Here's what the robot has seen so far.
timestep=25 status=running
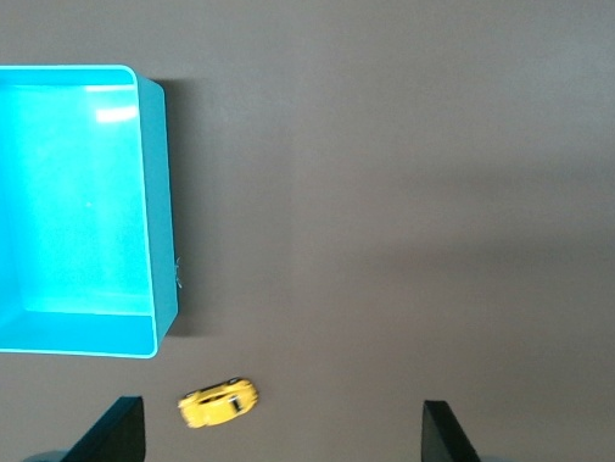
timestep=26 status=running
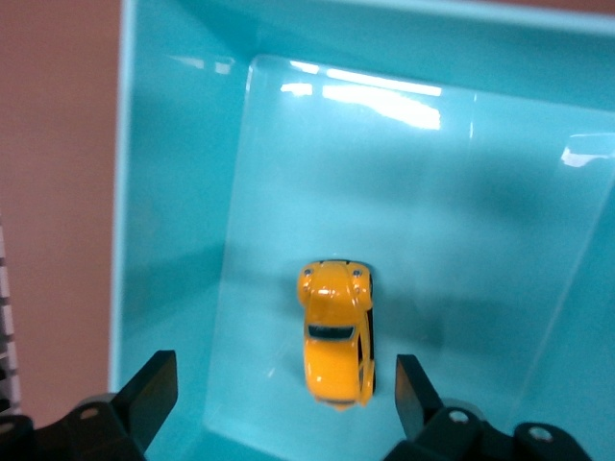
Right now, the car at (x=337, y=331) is 3 inches from the gripper tips.
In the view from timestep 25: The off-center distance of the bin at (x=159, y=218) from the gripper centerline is 7 inches left.
